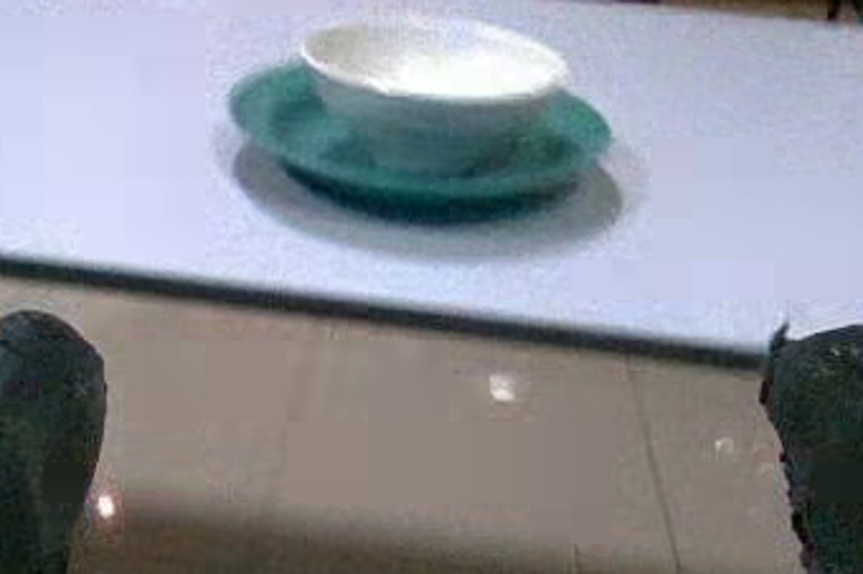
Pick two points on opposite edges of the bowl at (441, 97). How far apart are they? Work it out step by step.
Real size ≈ 12.4 cm
Edge pixels: (321, 97), (552, 97)
Size in the image = 552 - 321 = 231 px
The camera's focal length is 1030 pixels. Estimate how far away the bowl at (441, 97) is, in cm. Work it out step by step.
Distance from the camera = focal length · real size / size in the image = 1030 · 12.4 / 231 = 55.3 cm
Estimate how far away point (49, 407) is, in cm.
8.9
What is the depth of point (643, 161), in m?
0.620
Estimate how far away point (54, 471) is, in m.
0.088
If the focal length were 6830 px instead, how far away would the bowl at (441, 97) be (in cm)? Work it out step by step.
Distance from the camera = focal length · real size / size in the image = 6830 · 12.4 / 231 = 366.6 cm
